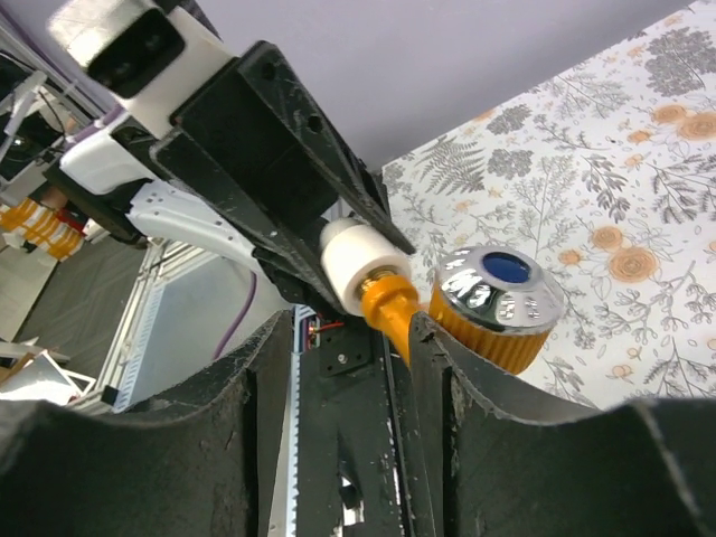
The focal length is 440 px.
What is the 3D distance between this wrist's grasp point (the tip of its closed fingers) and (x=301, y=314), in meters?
0.472

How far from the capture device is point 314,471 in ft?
1.472

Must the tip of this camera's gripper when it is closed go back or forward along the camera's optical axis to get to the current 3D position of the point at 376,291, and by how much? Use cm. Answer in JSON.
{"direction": "forward", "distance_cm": 4.1}

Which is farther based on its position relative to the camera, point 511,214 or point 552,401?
point 511,214

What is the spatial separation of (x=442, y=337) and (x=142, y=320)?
863 mm

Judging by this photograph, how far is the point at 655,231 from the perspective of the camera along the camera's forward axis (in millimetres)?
410

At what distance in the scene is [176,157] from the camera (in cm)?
20.9

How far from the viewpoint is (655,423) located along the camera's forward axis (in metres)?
0.034

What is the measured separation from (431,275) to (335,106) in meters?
0.347

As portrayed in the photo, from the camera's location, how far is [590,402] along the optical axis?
356 mm

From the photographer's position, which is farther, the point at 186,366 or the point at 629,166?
the point at 186,366

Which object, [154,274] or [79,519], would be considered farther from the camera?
[154,274]

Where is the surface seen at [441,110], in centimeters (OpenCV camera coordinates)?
(14.1, -26.4, 72.1)

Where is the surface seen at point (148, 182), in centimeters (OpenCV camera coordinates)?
(-25.8, -10.8, 54.1)

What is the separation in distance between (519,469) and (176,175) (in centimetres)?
20.3

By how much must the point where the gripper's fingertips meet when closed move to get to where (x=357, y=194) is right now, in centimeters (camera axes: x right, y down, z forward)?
(0.3, -5.5, 6.8)

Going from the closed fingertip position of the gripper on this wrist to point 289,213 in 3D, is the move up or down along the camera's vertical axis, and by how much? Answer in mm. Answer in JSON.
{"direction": "up", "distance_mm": 52}

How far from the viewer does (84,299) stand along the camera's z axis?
3344mm

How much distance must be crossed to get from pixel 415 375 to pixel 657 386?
0.302 meters

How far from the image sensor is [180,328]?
29.91 inches

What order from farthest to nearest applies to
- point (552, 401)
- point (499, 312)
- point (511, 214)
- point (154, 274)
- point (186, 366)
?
point (154, 274), point (186, 366), point (511, 214), point (499, 312), point (552, 401)

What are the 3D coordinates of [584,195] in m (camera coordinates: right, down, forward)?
(0.250, -0.082, 0.477)

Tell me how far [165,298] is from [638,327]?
2.582ft

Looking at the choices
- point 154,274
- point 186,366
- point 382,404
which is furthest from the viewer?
point 154,274

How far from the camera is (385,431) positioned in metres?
0.437

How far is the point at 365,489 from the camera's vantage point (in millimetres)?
411

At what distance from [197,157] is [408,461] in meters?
0.332
